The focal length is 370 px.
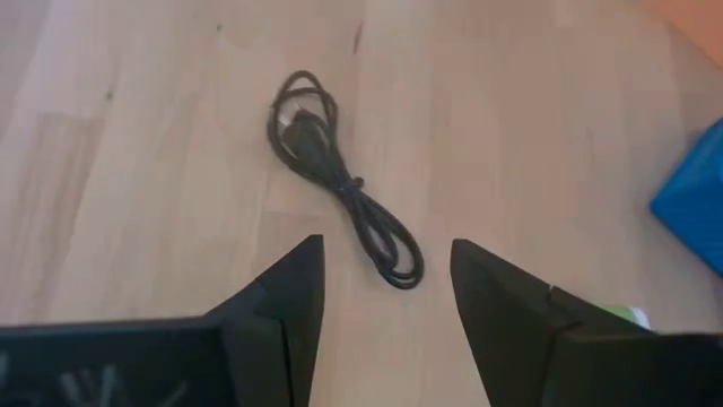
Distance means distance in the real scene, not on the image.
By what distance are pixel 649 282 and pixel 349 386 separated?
194 mm

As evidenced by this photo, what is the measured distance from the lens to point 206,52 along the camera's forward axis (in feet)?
0.73

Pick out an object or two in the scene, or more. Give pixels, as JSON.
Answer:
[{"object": "black coiled cable", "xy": [340, 192]}]

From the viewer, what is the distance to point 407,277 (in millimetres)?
201

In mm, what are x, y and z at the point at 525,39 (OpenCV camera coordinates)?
(119, -117, 263)

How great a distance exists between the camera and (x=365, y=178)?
218mm

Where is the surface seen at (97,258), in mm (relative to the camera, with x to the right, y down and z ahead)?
(-133, 28, 185)

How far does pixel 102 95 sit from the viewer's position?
0.21 meters

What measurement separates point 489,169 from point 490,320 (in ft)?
0.54

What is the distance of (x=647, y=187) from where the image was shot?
0.804ft

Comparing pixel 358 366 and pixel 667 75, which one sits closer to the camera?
pixel 358 366

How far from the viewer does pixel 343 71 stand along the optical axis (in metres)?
0.23

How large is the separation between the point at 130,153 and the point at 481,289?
198 millimetres

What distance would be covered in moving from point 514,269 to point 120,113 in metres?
0.22

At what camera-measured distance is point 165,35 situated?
22.3cm

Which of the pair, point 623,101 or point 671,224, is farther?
point 623,101

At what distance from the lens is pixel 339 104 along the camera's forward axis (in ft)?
0.75

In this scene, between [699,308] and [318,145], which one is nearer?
[318,145]
